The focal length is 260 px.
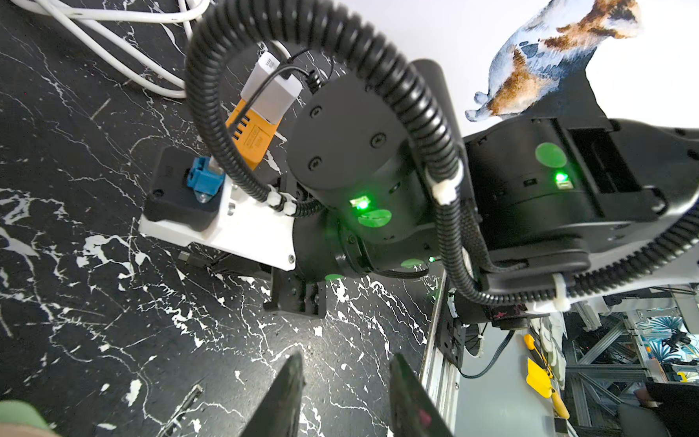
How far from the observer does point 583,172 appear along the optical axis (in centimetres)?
13.0

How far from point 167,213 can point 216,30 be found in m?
0.097

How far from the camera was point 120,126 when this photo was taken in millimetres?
239

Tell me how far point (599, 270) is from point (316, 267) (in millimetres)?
156

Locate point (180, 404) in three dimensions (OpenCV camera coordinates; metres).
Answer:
(-0.131, 0.135, 0.204)

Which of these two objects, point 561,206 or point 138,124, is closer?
point 561,206

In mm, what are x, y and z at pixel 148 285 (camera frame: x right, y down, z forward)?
(-164, 51, 215)

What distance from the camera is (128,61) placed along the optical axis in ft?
0.862

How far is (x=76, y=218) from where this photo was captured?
19.9 cm

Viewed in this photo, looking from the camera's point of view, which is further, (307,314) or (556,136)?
(307,314)

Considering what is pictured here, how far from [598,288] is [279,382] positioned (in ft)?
0.494

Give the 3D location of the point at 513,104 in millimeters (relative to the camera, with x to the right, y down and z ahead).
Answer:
(356, -232, 575)

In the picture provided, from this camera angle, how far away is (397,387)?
84 mm

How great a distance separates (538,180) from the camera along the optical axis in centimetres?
13.0

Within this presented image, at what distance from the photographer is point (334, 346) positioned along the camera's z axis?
31.4cm

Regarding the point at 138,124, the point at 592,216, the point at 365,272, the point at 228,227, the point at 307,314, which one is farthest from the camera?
the point at 138,124

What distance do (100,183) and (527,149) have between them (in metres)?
0.307

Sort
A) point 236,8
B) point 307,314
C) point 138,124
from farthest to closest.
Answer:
point 138,124 → point 307,314 → point 236,8

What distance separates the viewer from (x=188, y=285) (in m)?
0.233

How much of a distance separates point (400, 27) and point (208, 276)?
59.7 centimetres

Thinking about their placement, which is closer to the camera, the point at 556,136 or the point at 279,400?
the point at 279,400

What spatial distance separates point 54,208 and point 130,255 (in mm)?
56

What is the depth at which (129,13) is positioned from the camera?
239 mm
